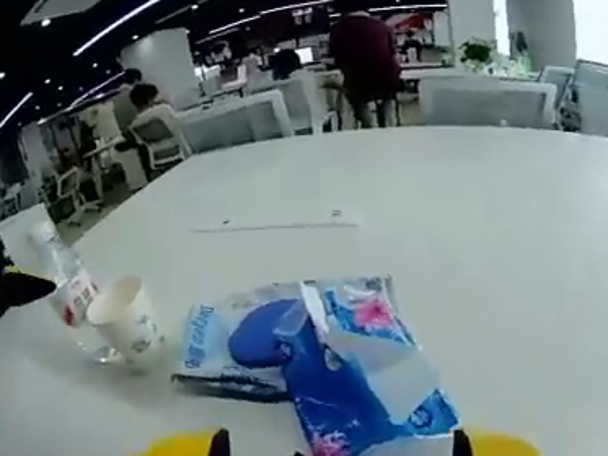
Check which of the white worktop at x=599, y=274 and pixel x=176, y=287 is farther from the camera.

It would be pixel x=176, y=287.

How far is the paper cup at x=124, y=320 from me, looking through this camera? A rough figure will do.

Approximately 30 cm.

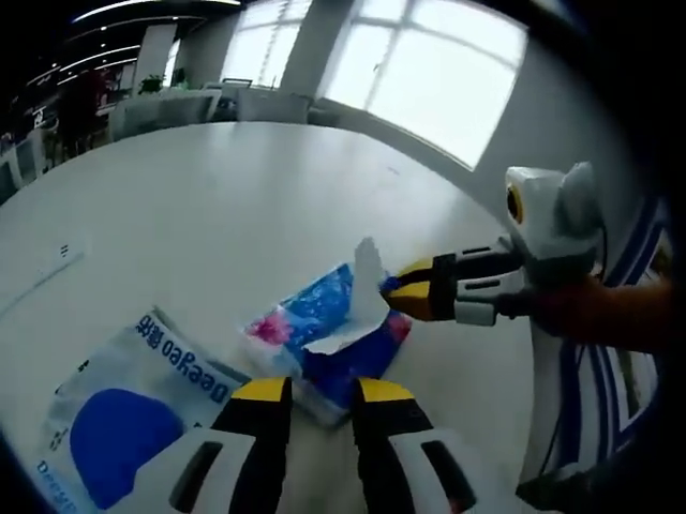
Check which of the white bench at x=214, y=203 and pixel x=184, y=256 is farther from the camera.

It would be the white bench at x=214, y=203.

How far is pixel x=464, y=424 from me, looking through this camera? A rough figure will do.

Approximately 16 cm.

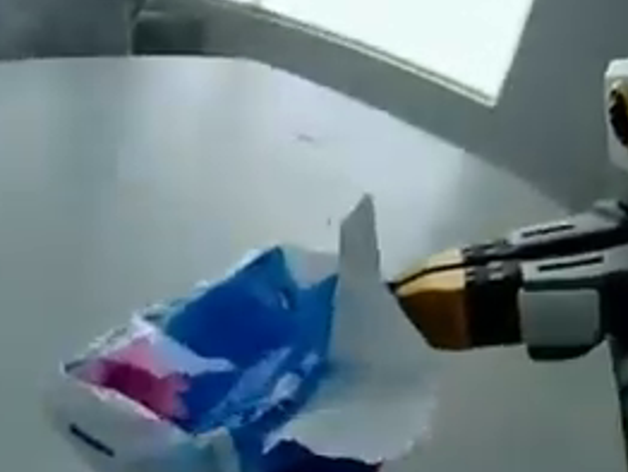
Check which of pixel x=533, y=77 and the tissue pack at x=202, y=370 is farther from the camera.

It would be pixel x=533, y=77.

How far is the white tissue at x=365, y=343 from me, looking through this camera? A rough figure will do.

Approximately 14 cm.

